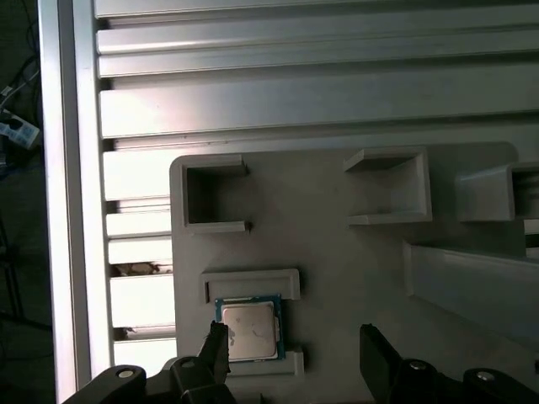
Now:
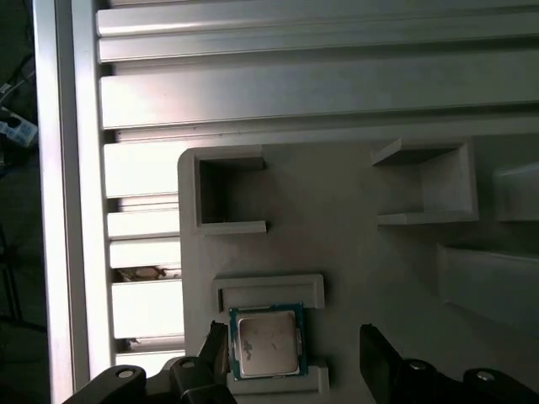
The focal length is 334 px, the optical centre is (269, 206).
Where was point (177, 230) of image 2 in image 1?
[169, 229]
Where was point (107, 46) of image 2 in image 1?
[106, 63]
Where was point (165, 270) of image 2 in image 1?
[159, 266]
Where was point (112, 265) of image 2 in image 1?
[110, 261]
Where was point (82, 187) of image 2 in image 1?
[83, 190]
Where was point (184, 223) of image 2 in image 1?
[175, 223]
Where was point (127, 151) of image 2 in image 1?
[124, 158]
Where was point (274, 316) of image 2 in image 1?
[254, 306]
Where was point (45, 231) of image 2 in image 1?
[50, 230]
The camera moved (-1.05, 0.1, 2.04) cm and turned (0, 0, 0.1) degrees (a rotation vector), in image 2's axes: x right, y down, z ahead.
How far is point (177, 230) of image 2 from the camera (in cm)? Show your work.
Same point in image 1: (169, 229)
Lens distortion: small
With the camera's turn undone = (169, 229) rotated by (0, 0, -0.1) degrees = (169, 229)
Parallax in x = 169 − 177 = -8 px, too small to triangulate
Depth by eye ≈ 19.0 cm
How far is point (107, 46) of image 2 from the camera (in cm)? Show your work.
Same point in image 1: (106, 63)
Lens distortion: small
With the camera's turn undone = (106, 63) rotated by (0, 0, -0.1) degrees = (106, 63)
Parallax in y = 63 − 46 = 17 px
Pixels from centre = 63 − 206 = -143 px
Depth = (focal length × move down − pixels from centre × move ahead) ÷ parallax = (334 × 0.1 − (-143) × 2.04) ÷ 17 = (33.4 − (-291.72)) ÷ 17 = 325.12 ÷ 17 = 19.1 cm
